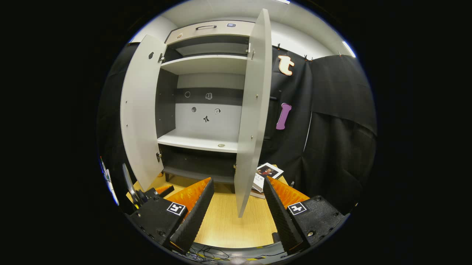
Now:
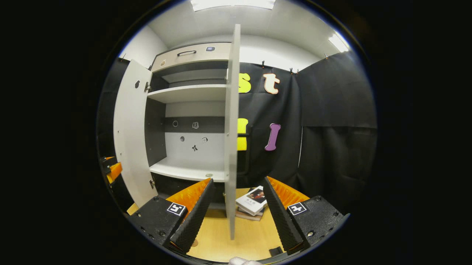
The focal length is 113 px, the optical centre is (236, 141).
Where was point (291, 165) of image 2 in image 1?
[297, 147]
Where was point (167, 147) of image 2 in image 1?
[177, 118]
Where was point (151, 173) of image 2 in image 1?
[158, 145]
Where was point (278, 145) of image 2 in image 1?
[287, 126]
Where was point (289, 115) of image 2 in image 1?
[300, 98]
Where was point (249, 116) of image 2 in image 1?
hidden
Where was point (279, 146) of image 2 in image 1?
[288, 127]
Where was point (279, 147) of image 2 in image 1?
[288, 127]
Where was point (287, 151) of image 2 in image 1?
[295, 132]
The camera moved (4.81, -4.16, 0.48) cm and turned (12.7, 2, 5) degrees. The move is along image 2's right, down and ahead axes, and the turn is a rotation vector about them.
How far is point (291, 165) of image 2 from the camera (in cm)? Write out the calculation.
Match in image 1: (297, 147)
Lens distortion: too large to triangulate
Depth by eye ≈ 107.3 cm
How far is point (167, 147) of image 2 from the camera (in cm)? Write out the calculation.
Match in image 1: (177, 118)
Lens distortion: too large to triangulate
Depth by eye ≈ 71.5 cm
